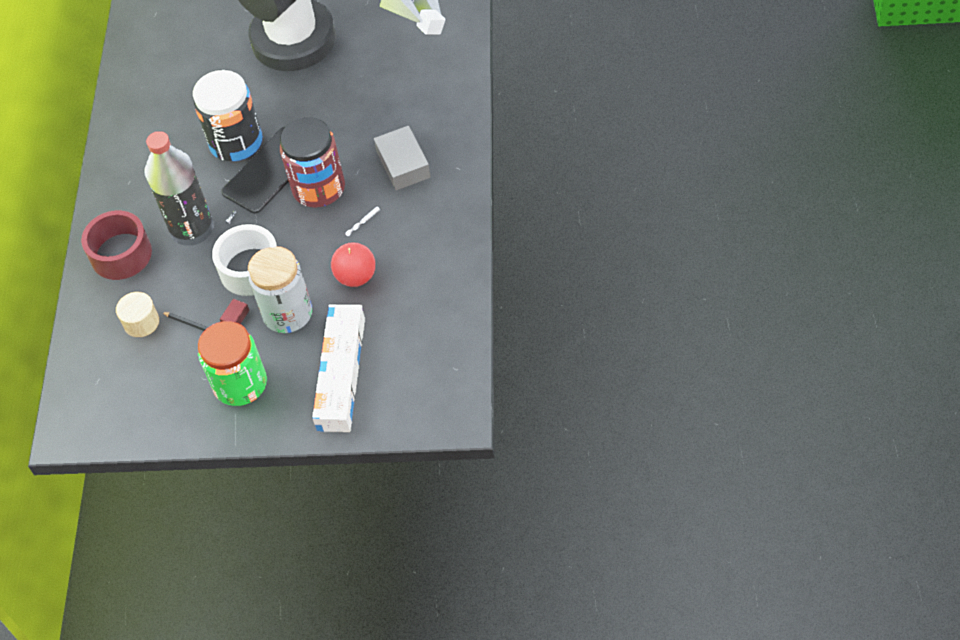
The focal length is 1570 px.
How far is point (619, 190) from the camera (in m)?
3.234
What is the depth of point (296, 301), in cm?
217.0
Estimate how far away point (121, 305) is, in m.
2.222
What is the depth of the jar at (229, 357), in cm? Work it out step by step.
Physical span ≈ 12.0 cm
Edges: (215, 324), (248, 402)
Span in pixels = √((248 − 215)² + (402 − 324)²) = 85 px
Distance from the camera = focal length × physical span / span in pixels = 1570 × 12.0 / 85 = 221.6 cm
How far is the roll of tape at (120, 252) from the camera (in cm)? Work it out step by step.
Physical span ≈ 10.5 cm
Edges: (101, 214), (132, 275)
Span in pixels = √((132 − 101)² + (275 − 214)²) = 68 px
Distance from the camera = focal length × physical span / span in pixels = 1570 × 10.5 / 68 = 242.4 cm
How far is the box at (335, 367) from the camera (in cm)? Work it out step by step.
Physical span ≈ 5.2 cm
Edges: (320, 366), (357, 370)
Span in pixels = √((357 − 320)² + (370 − 366)²) = 37 px
Distance from the camera = focal length × physical span / span in pixels = 1570 × 5.2 / 37 = 220.6 cm
